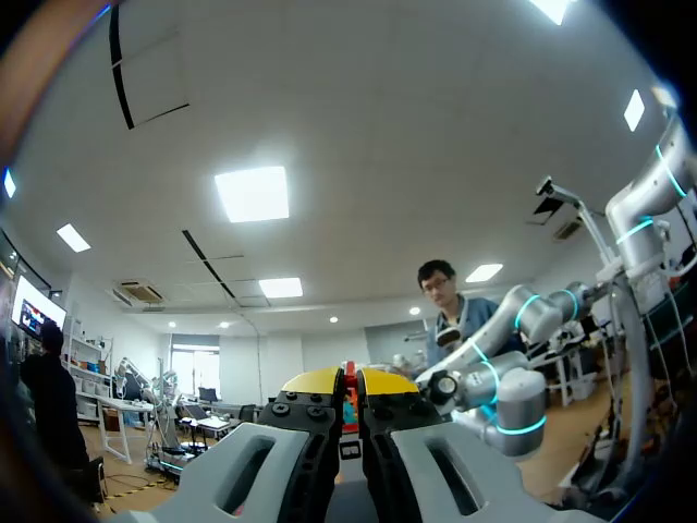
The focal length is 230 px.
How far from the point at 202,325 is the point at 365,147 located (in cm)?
456.7

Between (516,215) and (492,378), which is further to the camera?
(516,215)

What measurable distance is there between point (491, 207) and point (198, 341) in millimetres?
6399

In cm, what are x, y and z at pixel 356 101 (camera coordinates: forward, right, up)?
(120.8, 1.8, 109.0)

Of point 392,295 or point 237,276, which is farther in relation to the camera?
point 392,295

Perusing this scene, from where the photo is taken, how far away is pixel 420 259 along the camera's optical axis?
3.205m

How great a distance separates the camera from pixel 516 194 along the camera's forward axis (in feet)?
6.912

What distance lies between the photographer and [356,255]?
9.436ft

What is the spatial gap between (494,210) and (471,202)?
1.524 ft

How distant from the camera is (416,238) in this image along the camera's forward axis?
270.8cm

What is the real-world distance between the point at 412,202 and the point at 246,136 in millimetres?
1600

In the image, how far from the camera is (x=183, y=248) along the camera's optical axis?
2.137m

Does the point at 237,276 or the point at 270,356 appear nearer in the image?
the point at 237,276

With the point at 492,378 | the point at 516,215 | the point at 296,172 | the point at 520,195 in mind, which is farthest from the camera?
the point at 516,215

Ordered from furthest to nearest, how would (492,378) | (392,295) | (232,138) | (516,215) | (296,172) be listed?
(392,295)
(516,215)
(296,172)
(232,138)
(492,378)

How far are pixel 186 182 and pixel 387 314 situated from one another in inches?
166.89

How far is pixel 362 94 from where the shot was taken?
1159mm

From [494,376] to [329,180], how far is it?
5.852 ft

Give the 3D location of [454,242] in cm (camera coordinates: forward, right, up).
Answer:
(289.4, 136.0, 37.0)

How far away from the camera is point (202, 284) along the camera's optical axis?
114.11 inches

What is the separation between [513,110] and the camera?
1176 millimetres

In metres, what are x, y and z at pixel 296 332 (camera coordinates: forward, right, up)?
(4.799, -1.245, -1.374)

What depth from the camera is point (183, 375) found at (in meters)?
4.162
